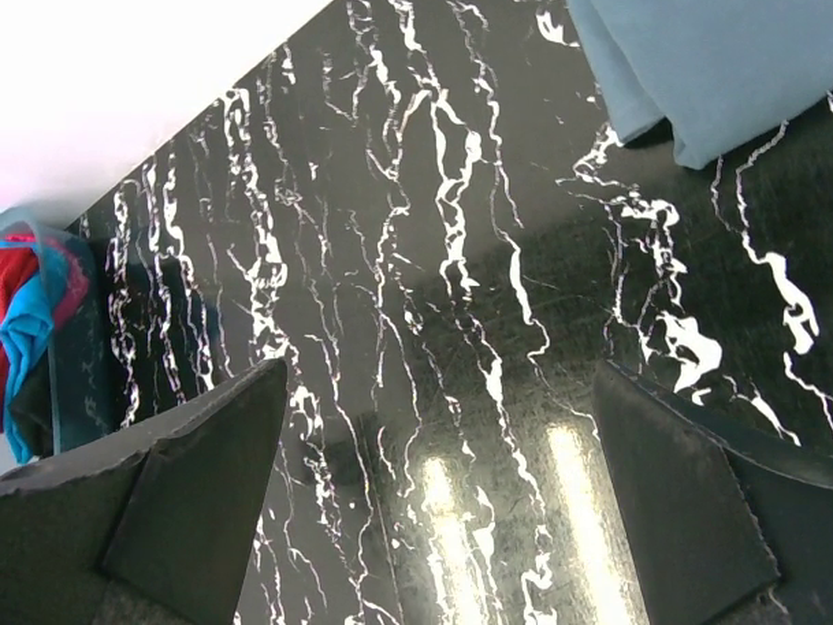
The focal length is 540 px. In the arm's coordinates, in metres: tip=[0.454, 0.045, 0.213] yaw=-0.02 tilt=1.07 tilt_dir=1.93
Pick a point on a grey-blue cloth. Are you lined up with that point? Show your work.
Grey-blue cloth: pixel (721, 51)
Spot straight below the gripper: (630, 358)
Gap right in the image ≈ 0.060 m
Gap up in the image ≈ 0.150 m
Image right, in the arm's axes = (cos(yaw), sin(yaw)) = (cos(-0.02), sin(-0.02)) = (1.000, -0.020)
Image up, in the arm's axes = (-sin(yaw), cos(yaw)) = (0.020, 1.000)
Move = gap right × image right + gap up × image up = 0.060 × (1.000, -0.020) + 0.150 × (0.020, 1.000) = (0.063, 0.149) m
New position = tip + move = (0.454, 0.045) + (0.063, 0.149) = (0.517, 0.194) m
Length of the move = √(0.063² + 0.149²) = 0.162 m
Lined up (within 0.02 m)? 0.162 ≥ 0.02, so no
